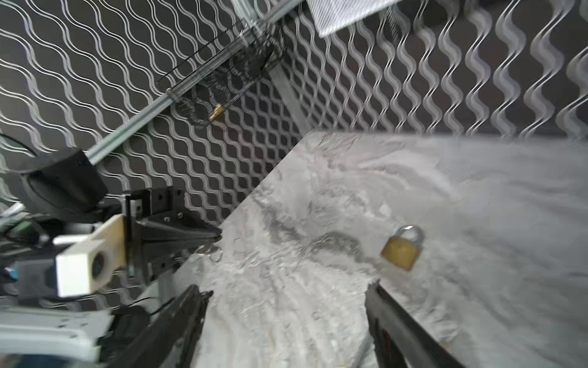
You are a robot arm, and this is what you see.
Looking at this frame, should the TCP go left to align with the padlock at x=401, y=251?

Nope.

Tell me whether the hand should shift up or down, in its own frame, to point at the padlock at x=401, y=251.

Down.

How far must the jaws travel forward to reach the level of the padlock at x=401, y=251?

About 0.189 m.

